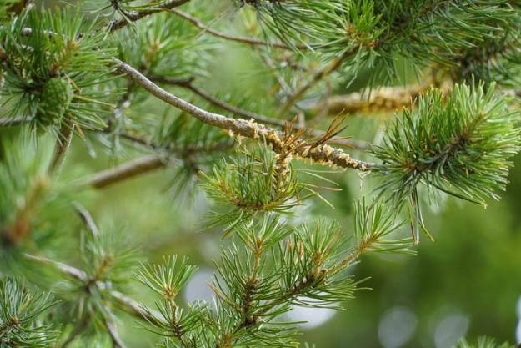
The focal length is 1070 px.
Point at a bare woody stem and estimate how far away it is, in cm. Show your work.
Pixel: (247, 127)
Opposite edges: (119, 72), (369, 169)
Size in the image = √((369 − 119)² + (169 − 72)²) = 268 px
Physical size ≈ 21.4 cm
Depth = focal length × physical size / size in the image = 1070 × 21.4 / 268 = 85.4 cm
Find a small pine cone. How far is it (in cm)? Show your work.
Pixel: (54, 101)
Opposite edges: (44, 124), (62, 78)
Size in the image = √((62 − 44)² + (124 − 78)²) = 49 px
Physical size ≈ 3.8 cm
Depth = focal length × physical size / size in the image = 1070 × 3.8 / 49 = 83.0 cm
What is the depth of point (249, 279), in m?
0.86
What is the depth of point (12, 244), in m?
0.67
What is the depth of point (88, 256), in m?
1.01
